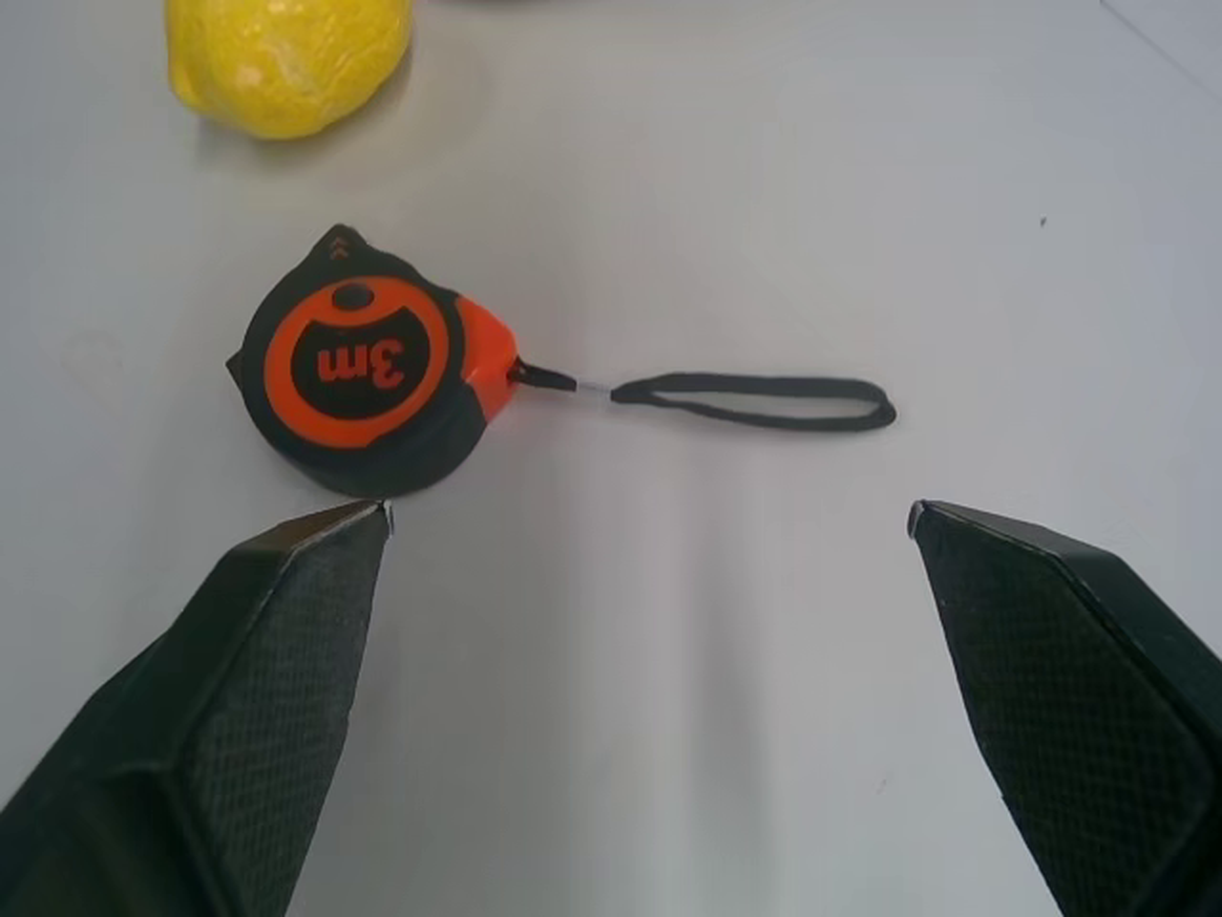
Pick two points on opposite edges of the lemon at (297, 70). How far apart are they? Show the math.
Actual size ~ 5.9 cm
Opposite edges: (168, 70), (396, 70)
Size in pixels = 396 - 168 = 228 px
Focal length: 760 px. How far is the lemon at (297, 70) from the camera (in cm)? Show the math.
Depth = focal length * actual size / size in pixels = 760 * 5.9 / 228 = 19.7 cm
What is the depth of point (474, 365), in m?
0.173
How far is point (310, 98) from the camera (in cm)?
20.4
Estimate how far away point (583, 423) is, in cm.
20.1
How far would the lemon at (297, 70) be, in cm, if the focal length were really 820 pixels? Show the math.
Depth = focal length * actual size / size in pixels = 820 * 5.9 / 228 = 21.2 cm
